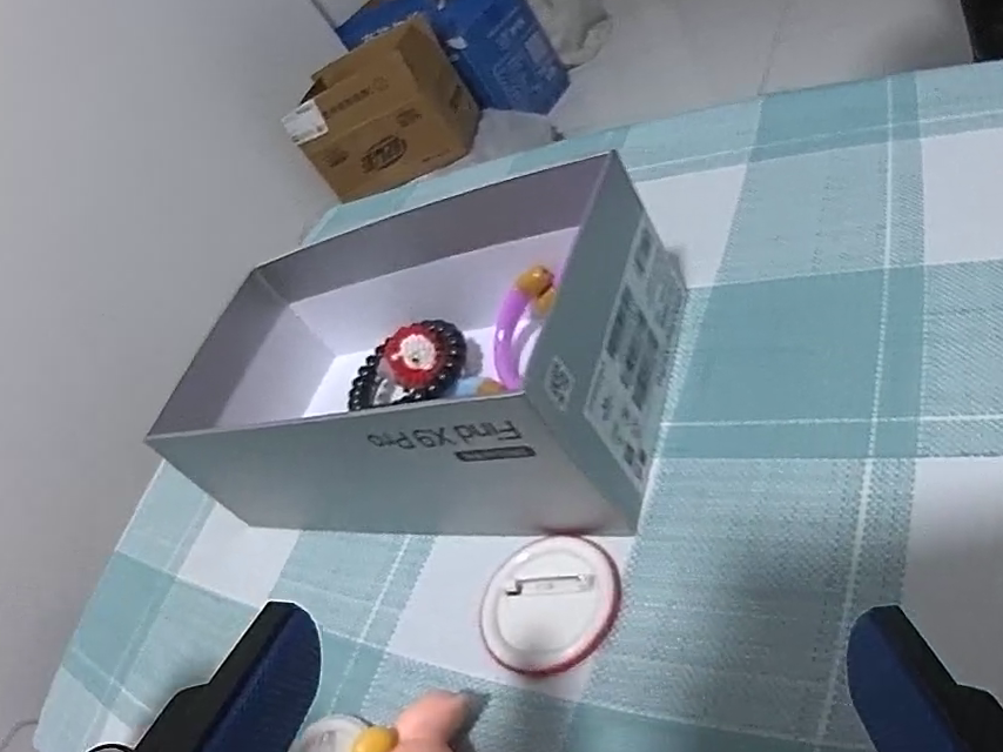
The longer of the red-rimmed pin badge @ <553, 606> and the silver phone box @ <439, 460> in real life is the silver phone box.
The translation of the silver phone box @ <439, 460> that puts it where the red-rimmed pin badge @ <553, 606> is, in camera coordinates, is 2.9 cm to the right, 3.9 cm down and 0.5 cm forward.
